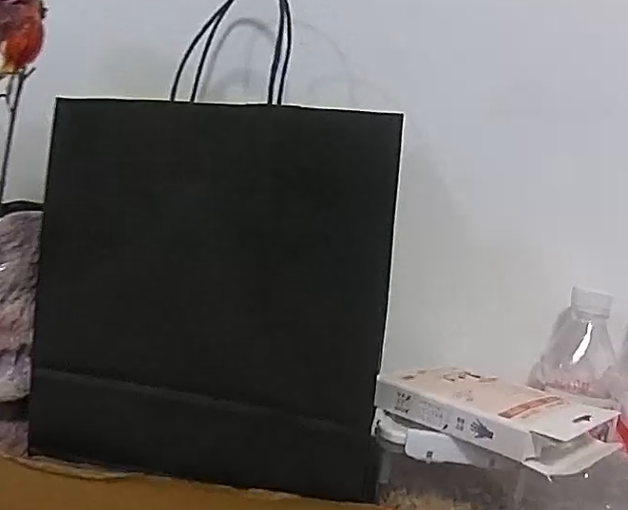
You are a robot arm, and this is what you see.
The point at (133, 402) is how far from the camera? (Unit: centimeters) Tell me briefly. Somewhere near 47.9 centimeters.
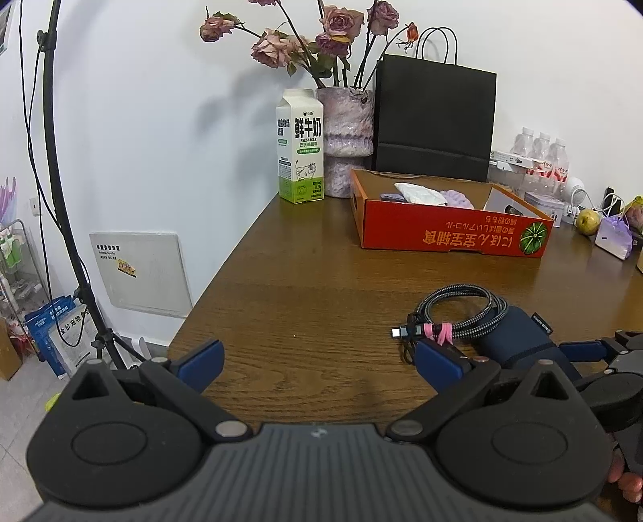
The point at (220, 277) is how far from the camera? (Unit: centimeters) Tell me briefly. Somewhere near 34.5 centimeters.
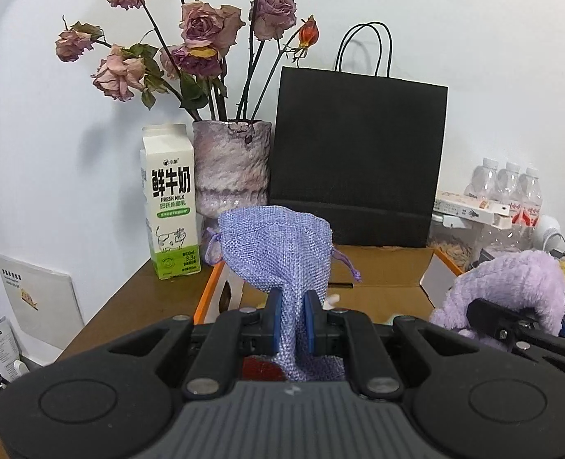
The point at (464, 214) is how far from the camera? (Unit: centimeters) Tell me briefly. Somewhere near 42.8 centimeters.
